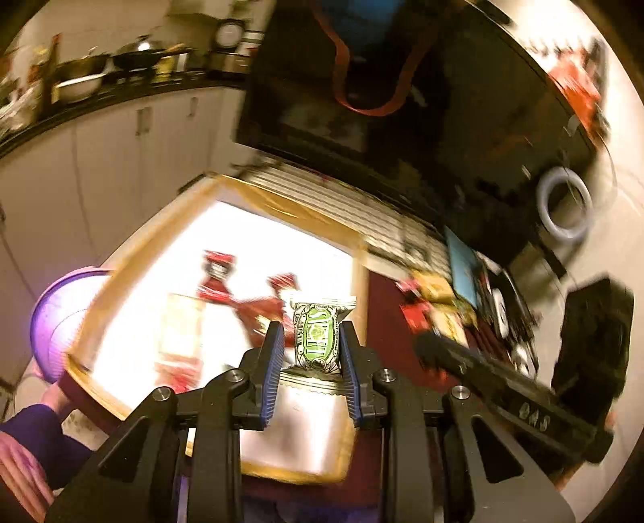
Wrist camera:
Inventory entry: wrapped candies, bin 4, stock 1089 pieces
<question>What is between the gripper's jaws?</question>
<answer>A green-and-white wrapped candy is between the gripper's jaws.</answer>
<question>What distance is the spot at pixel 288,141 from the camera at? Measure in millimetres. Digits only.</question>
<answer>417</answer>
<question>How far off is the green-and-white candy packet at pixel 318,335 from whoever took this picture? Measure in millimetres. Digits only.</question>
<answer>113</answer>
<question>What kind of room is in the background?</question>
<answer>A kitchen</answer>
<question>Is the gold-rimmed white tray at pixel 278,214 at a shallower depth than the spot at pixel 164,283? True or false?</question>
<answer>false</answer>
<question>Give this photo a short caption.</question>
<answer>Robot gripper picking up wrapped candy</answer>
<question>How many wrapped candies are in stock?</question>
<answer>1089 pieces</answer>
<question>How far does the green-and-white candy packet at pixel 318,335 sit from the gold-rimmed white tray at pixel 278,214? Measure in millimetres. Digits only.</question>
<answer>271</answer>
